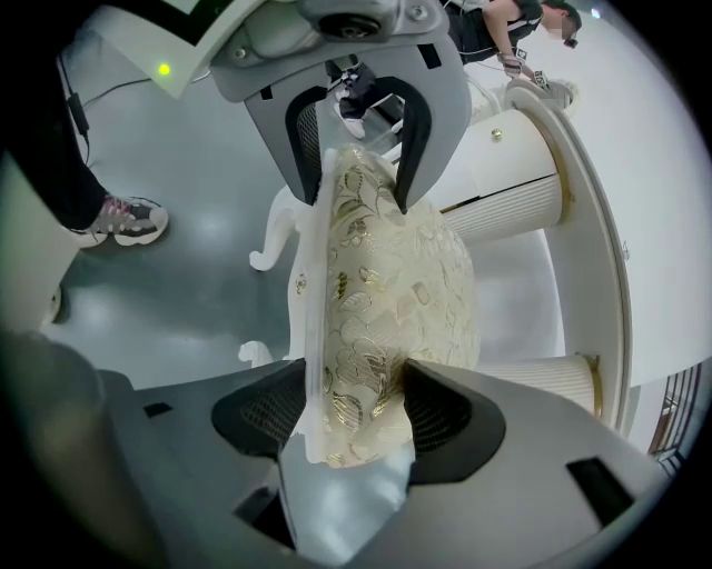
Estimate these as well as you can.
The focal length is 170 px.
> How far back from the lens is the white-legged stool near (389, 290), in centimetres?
9.6 centimetres
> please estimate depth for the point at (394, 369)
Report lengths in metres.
0.086 metres
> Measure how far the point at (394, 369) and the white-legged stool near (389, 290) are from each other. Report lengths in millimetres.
45 millimetres
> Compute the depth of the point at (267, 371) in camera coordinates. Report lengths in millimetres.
63 millimetres
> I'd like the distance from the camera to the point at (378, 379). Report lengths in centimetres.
8.2 centimetres
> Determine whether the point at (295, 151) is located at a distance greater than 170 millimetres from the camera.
No
